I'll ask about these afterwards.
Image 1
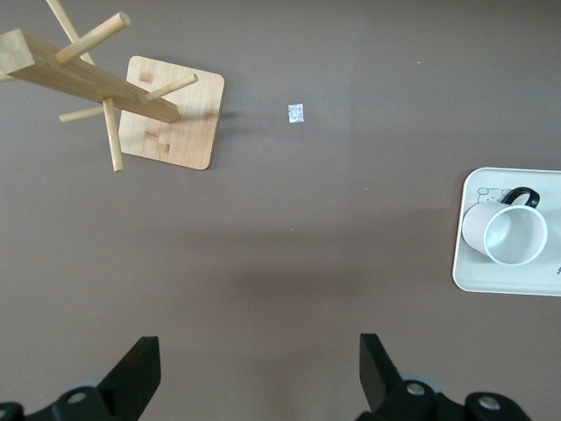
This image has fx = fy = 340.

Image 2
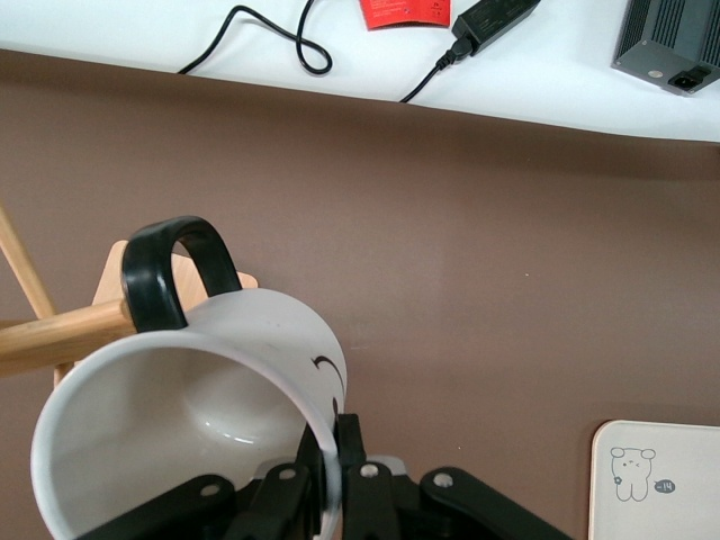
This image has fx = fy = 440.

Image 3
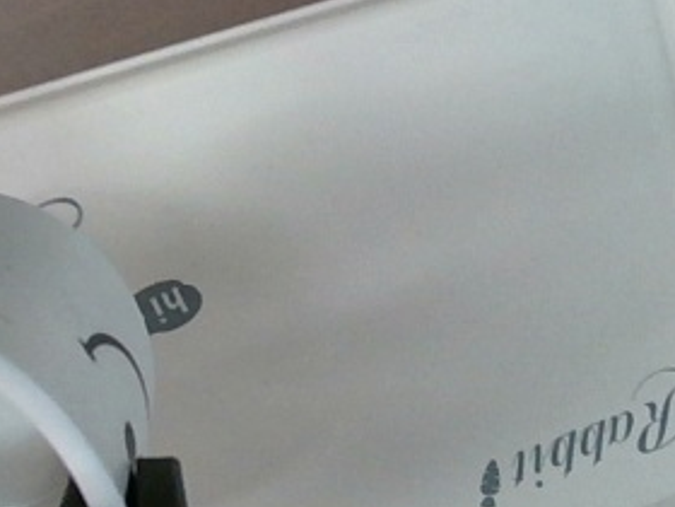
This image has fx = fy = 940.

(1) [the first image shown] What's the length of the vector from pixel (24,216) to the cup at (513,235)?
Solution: 86.5 cm
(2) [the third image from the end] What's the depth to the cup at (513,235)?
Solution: Estimated at 58.2 cm.
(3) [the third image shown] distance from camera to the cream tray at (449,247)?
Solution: The camera is 32.4 cm from the cream tray at (449,247).
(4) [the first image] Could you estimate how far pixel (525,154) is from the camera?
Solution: 57.0 cm or so.
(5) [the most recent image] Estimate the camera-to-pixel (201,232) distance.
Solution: Roughly 29.8 cm.
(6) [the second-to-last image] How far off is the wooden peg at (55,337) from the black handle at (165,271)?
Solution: Looks like 7.9 cm.
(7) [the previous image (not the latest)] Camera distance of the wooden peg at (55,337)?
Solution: 16.5 cm or so.
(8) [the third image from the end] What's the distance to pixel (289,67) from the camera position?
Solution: The camera is 55.6 cm from pixel (289,67).
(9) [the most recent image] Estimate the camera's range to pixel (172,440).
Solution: I'd say 30.6 cm.
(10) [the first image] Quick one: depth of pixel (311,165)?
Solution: I'd say 58.0 cm.
